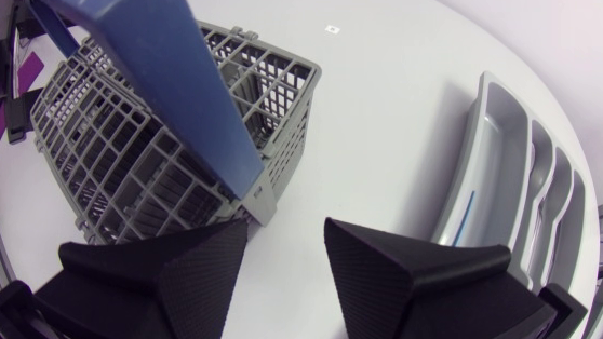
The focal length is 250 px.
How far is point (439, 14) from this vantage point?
0.34m

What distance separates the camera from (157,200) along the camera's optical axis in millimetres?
98

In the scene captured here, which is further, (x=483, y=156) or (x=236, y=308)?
(x=483, y=156)

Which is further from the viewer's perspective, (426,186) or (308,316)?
(426,186)

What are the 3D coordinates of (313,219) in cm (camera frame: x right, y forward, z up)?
(1.1, 21.7, -4.5)

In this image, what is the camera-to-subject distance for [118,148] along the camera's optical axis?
111 millimetres

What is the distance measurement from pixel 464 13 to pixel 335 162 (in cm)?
47.9

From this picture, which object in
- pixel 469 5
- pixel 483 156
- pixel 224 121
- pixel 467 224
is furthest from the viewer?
pixel 469 5

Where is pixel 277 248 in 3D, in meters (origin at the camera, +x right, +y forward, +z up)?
(-0.021, 0.208, -0.070)

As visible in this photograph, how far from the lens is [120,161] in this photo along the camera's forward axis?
105mm

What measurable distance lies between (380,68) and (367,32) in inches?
2.84

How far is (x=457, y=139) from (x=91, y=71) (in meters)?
0.37

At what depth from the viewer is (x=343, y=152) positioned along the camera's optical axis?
240 mm

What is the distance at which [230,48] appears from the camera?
0.14 metres

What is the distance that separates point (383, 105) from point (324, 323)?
23.3 centimetres

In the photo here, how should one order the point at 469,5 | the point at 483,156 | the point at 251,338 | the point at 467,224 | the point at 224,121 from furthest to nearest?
the point at 469,5 > the point at 483,156 > the point at 467,224 > the point at 251,338 > the point at 224,121

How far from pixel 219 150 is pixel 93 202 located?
0.335 feet

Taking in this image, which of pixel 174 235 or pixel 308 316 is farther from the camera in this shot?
pixel 308 316

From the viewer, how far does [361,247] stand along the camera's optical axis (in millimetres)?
82

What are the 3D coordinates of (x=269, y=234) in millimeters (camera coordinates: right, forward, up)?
(-28, 212, -58)

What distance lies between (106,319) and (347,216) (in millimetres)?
204

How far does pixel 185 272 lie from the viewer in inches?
2.41

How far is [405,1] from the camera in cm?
34.8
